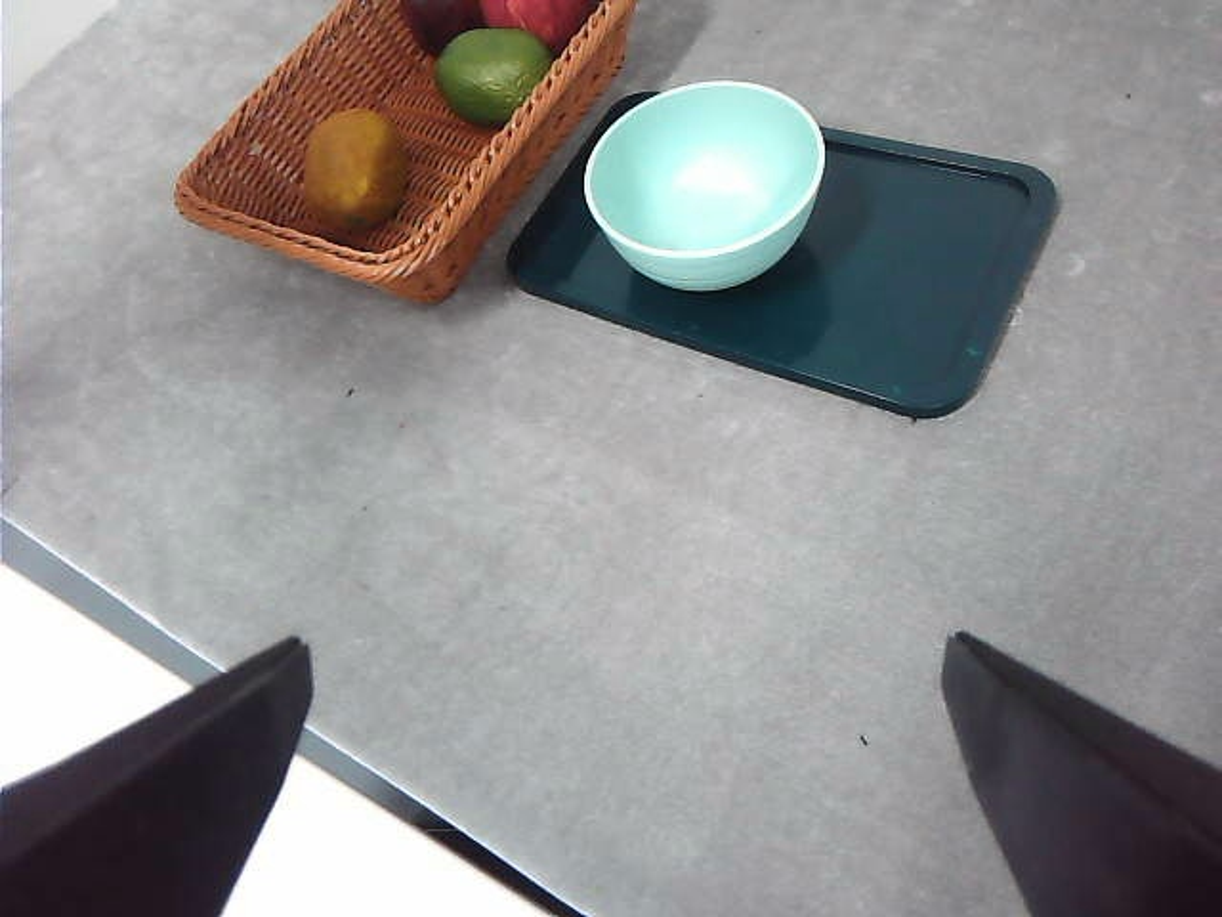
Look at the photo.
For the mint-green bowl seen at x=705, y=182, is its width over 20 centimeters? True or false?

False.

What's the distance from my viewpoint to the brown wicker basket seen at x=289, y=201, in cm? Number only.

55

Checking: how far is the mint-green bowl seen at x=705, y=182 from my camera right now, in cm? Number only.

48

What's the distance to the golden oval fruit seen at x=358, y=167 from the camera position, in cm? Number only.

49

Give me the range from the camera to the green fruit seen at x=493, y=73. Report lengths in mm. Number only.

508

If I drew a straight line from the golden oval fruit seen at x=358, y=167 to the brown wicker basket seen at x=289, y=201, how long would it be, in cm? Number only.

8

